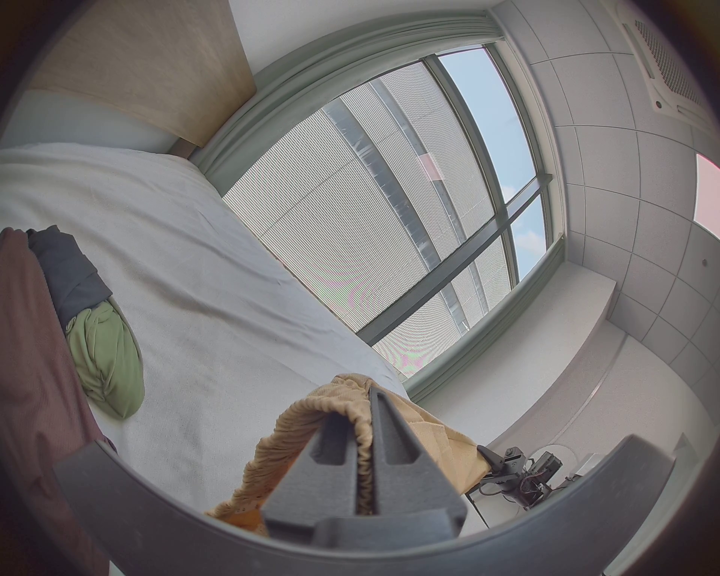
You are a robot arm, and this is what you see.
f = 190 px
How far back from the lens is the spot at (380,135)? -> About 39.2in.
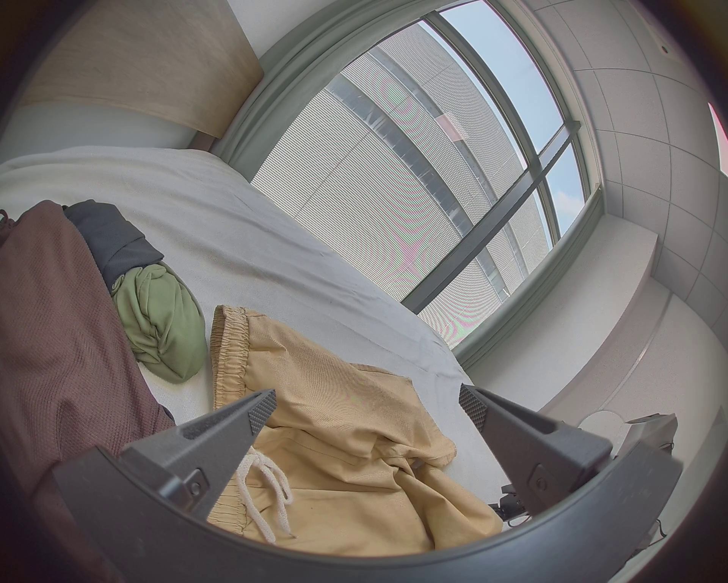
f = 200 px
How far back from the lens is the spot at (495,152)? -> About 43.3in.
